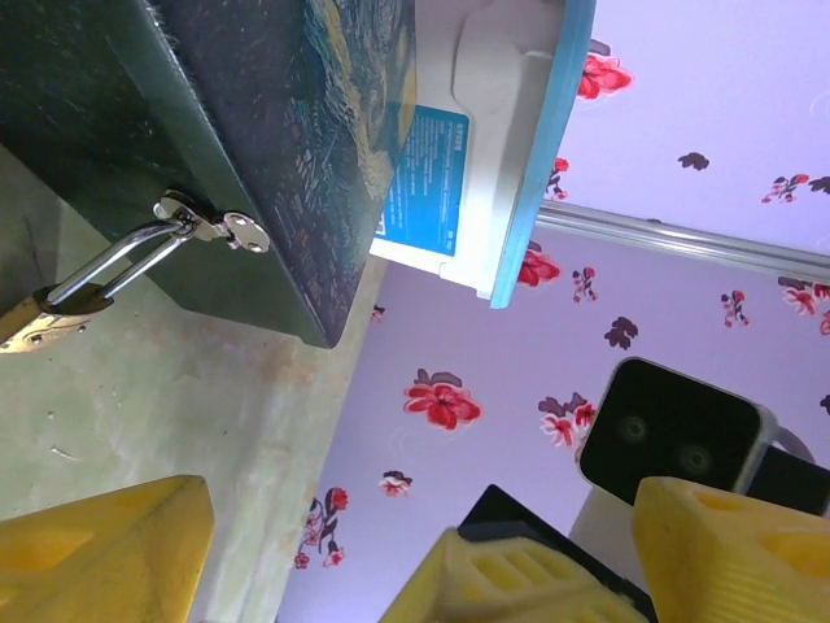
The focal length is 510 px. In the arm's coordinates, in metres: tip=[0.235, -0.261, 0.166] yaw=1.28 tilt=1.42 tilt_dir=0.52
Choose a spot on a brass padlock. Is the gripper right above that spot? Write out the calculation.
Brass padlock: at (23, 322)
Spot straight below the gripper: left of the picture
Error right in the picture ≈ 0.017 m
Error up in the picture ≈ -0.048 m
Picture right, in the arm's axes = (cos(yaw), sin(yaw)) = (cos(1.28), sin(1.28)) = (0.287, 0.958)
Picture up, in the arm's axes = (-sin(yaw), cos(yaw)) = (-0.958, 0.287)
Move = error right · picture right + error up · picture up = 0.017 · (0.287, 0.958) + (-0.048) · (-0.958, 0.287) = (0.051, 0.003) m
New position = tip + move = (0.235, -0.261) + (0.051, 0.003) = (0.286, -0.258) m
Distance to move = √(0.051² + 0.003²) = 0.051 m
Lined up (within 0.02 m)? 0.051 ≥ 0.02, so no
